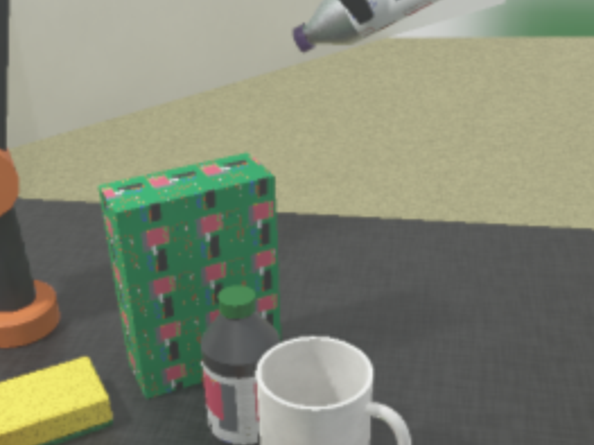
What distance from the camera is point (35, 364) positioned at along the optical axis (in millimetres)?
781

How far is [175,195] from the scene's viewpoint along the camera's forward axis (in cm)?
66.0

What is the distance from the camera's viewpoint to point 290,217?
1.06 metres

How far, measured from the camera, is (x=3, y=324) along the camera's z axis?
791mm

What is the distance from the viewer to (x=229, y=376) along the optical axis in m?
0.62

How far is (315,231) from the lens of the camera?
40.46 inches

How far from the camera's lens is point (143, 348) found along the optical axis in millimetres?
703

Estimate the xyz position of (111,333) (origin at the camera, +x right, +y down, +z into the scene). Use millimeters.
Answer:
(-205, 122, 829)

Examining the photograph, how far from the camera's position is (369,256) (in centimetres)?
96.7

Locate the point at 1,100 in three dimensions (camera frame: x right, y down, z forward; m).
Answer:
(-0.280, -0.115, 0.723)

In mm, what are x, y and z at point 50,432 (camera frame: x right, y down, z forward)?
(-223, 189, 665)

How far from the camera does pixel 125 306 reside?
707mm
